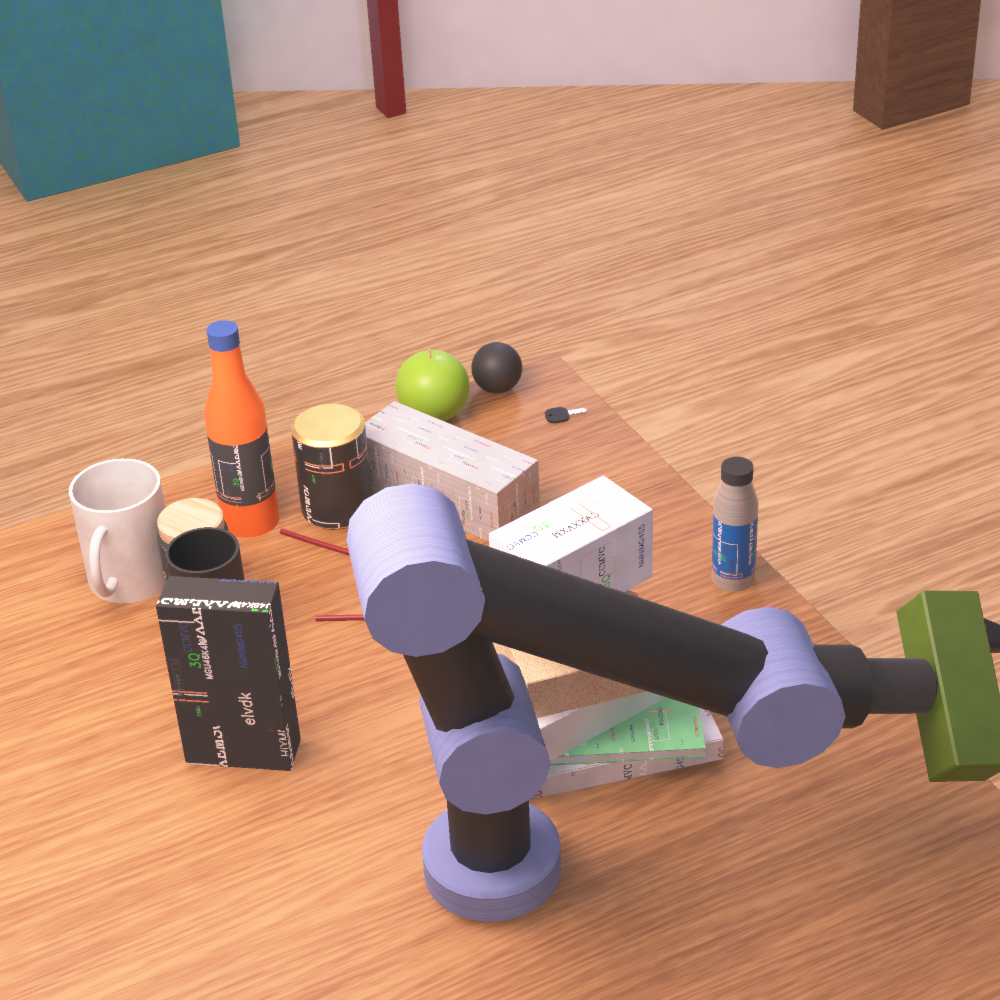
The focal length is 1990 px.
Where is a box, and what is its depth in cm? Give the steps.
Pixel: (230, 672)
Edge pixels: (170, 681), (289, 665)
Size in the image = √((289 - 170)² + (681 - 665)²) = 120 px
Physical size ≈ 10.2 cm
Distance from the camera = focal length × physical size / size in the image = 1990 × 10.2 / 120 = 169.2 cm
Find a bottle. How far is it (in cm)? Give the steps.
Pixel: (735, 527)
Edge pixels: (713, 523), (757, 525)
Size in the image = √((757 - 713)² + (525 - 523)²) = 44 px
Physical size ≈ 4.1 cm
Distance from the camera = focal length × physical size / size in the image = 1990 × 4.1 / 44 = 185.4 cm
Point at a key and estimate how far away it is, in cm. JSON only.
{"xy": [561, 414], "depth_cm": 217.2}
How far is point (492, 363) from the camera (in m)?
2.177
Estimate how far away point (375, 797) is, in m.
1.722
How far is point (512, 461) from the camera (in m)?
1.995
